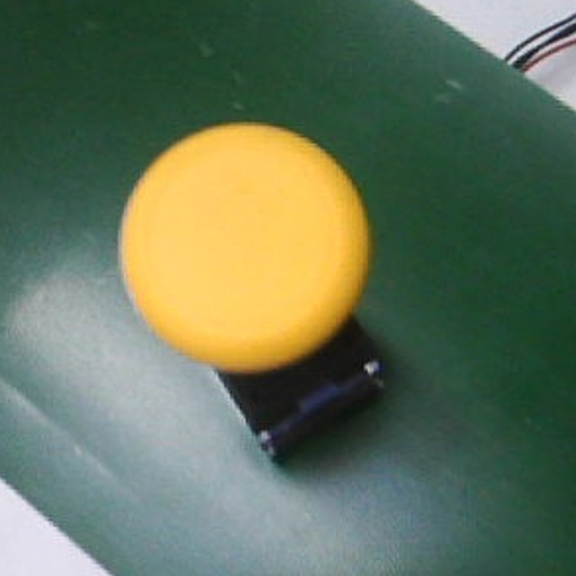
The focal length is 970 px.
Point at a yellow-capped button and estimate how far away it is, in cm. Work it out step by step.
Pixel: (246, 232)
Opposite edges: (157, 158), (332, 333)
Size in pixels = √((332 − 157)² + (333 − 158)²) = 247 px
True size ≈ 3.1 cm
Distance = focal length × true size ÷ size in pixels = 970 × 3.1 ÷ 247 = 12.2 cm
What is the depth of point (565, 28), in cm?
29.3
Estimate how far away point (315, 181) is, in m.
0.116
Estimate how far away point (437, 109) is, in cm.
22.3
